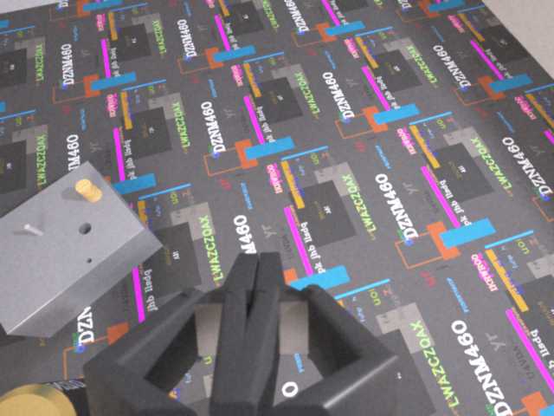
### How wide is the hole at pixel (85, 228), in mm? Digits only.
11

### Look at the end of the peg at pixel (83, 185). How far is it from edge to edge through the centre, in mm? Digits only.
13

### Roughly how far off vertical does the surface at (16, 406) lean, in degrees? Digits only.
90

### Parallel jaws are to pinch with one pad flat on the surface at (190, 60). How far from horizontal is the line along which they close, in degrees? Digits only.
90

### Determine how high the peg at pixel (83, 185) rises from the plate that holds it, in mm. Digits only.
19

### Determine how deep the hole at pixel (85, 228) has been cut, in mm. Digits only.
10

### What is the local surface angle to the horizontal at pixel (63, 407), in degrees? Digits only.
45

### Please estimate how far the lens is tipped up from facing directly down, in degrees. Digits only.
24

